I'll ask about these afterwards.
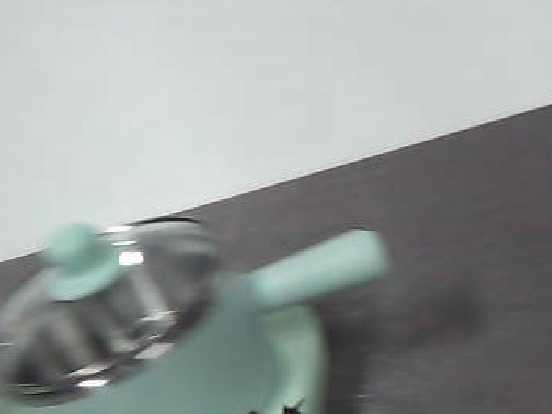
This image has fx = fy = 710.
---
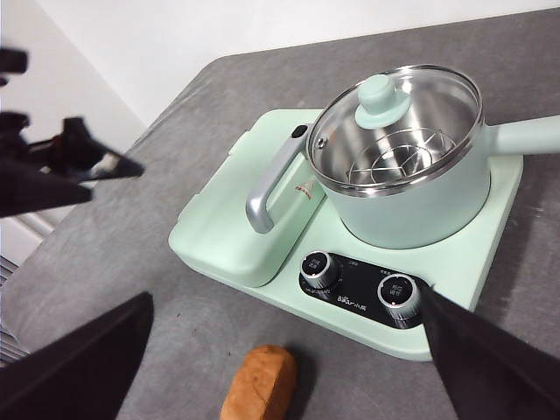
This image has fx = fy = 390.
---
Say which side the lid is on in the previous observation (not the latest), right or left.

left

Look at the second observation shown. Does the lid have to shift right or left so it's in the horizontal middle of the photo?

left

